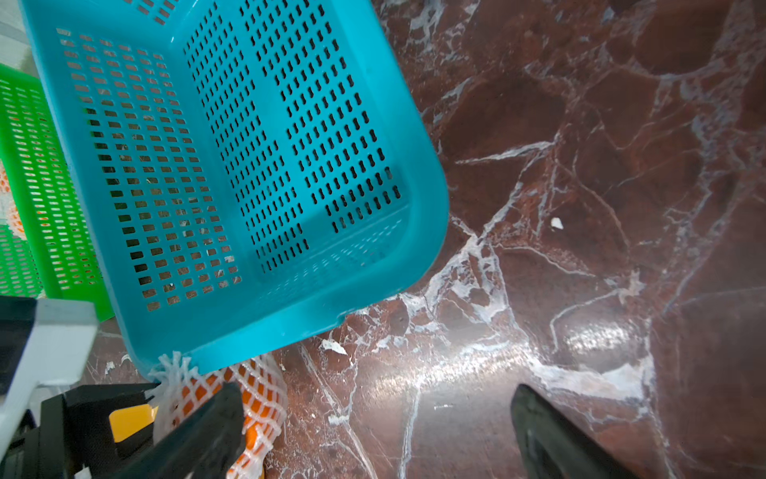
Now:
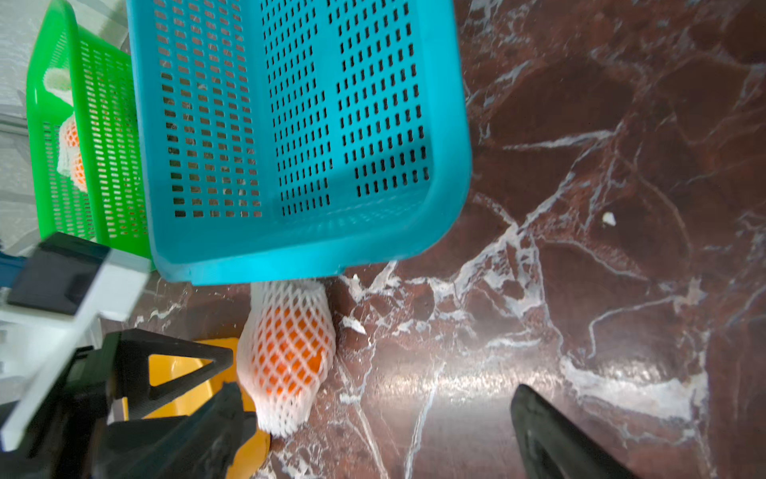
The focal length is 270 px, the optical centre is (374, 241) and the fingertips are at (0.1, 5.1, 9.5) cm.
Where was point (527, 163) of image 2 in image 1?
[479, 175]
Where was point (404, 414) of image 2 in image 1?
[393, 427]
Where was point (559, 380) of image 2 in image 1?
[530, 377]
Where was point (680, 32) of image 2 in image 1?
[599, 47]
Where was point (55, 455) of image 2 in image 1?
out of view
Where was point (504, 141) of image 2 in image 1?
[456, 156]
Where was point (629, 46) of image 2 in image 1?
[557, 61]
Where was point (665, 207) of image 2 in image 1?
[603, 209]
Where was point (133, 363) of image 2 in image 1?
[91, 427]
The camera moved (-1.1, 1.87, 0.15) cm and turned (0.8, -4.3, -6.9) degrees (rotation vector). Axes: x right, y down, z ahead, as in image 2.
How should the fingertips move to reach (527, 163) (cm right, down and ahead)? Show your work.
Same point in image 1: (479, 175)
Lens distortion: small
Corrected for the turn = (479, 175) rotated by (-0.8, 4.3, 6.9) degrees = (510, 192)
Parallax in y = 192 − 163 = 29 px
Pixels from centre = 192 − 241 = -49 px
Depth = (focal length × move down − pixels from centre × move ahead) ÷ parallax = (270 × 1.87 − (-49) × 0.15) ÷ 29 = (504.9 − (-7.35)) ÷ 29 = 512.25 ÷ 29 = 17.7 cm
Right of the camera ≈ 10.1 cm
Down from the camera ≈ -4.8 cm
Offset = (right, down, depth) − fingertips = (10.1, -4.8, 17.7) − (0.1, 5.1, 9.5) = (10.0, -9.9, 8.2) cm
Between the fingers? no
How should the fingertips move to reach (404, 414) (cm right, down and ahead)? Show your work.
Same point in image 1: (393, 427)
Lens distortion: small, but non-square pixels can throw off triangulation
Estimated depth ≈ 22.9 cm
Right of the camera ≈ 2.6 cm
Down from the camera ≈ 13.8 cm
Offset = (right, down, depth) − fingertips = (2.6, 13.8, 22.9) − (0.1, 5.1, 9.5) = (2.5, 8.7, 13.4) cm
Between the fingers? no
